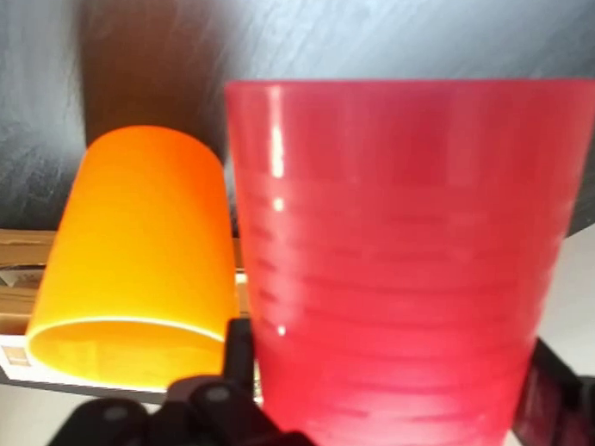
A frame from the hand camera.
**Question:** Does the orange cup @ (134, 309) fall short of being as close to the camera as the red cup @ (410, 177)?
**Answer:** Yes.

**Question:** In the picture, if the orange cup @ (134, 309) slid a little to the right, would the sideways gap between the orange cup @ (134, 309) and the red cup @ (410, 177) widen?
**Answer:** No.

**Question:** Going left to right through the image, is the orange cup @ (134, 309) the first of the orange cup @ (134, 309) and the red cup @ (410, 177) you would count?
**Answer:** Yes.

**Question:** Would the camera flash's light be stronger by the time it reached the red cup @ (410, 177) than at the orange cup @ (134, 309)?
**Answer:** Yes.

